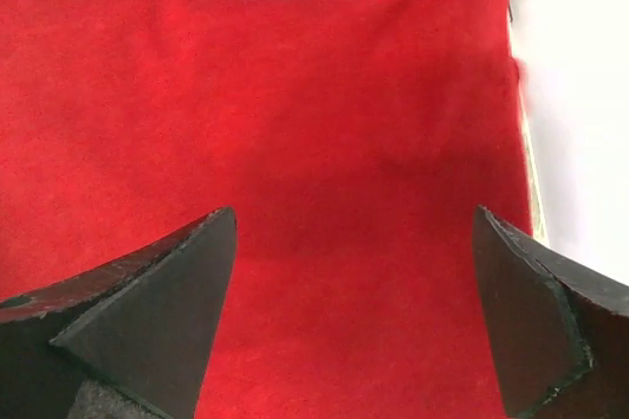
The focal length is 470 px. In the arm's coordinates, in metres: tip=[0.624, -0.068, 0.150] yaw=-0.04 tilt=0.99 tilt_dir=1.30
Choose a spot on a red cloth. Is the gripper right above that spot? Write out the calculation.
Red cloth: pixel (351, 122)
Spot straight below the gripper: (305, 212)
Gap right in the picture ≈ 0.023 m
Gap up in the picture ≈ 0.044 m
Picture right, in the arm's axes = (cos(yaw), sin(yaw)) = (cos(-0.04), sin(-0.04)) = (0.999, -0.040)
Picture up, in the arm's axes = (-sin(yaw), cos(yaw)) = (0.040, 0.999)
Move = gap right × picture right + gap up × picture up = 0.023 × (0.999, -0.040) + 0.044 × (0.040, 0.999) = (0.025, 0.043) m
Target = tip + move = (0.624, -0.068) + (0.025, 0.043) = (0.649, -0.025) m
Length of the move = √(0.025² + 0.043²) = 0.050 m
Lined up (within 0.02 m)? 0.050 ≥ 0.02, so no
